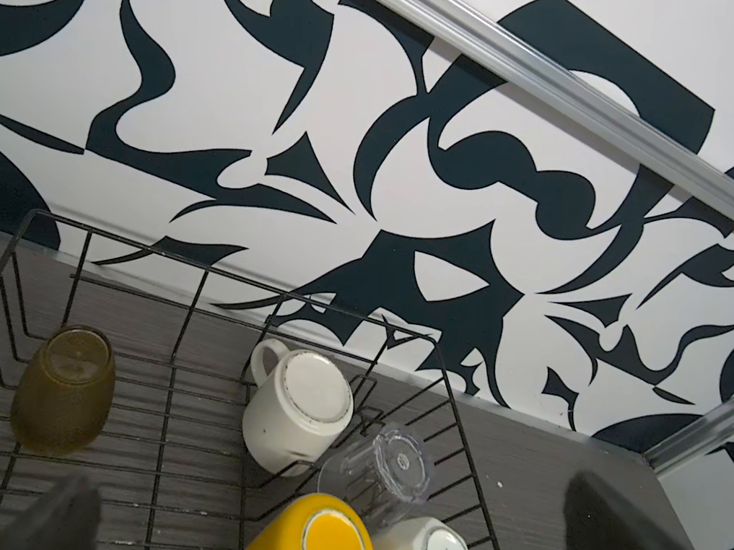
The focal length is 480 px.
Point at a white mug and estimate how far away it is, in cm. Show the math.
Pixel: (296, 416)
Edge pixels: (249, 402), (351, 416)
Apparent size = sqrt((351 - 249)^2 + (416 - 402)^2) = 103 px
Physical size ≈ 9.7 cm
Depth = focal length * physical size / apparent size = 480 * 9.7 / 103 = 45.2 cm
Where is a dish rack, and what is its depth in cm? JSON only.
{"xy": [190, 496], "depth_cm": 43.2}
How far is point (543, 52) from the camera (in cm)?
46.1
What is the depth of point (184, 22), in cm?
43.8
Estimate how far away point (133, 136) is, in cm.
49.8
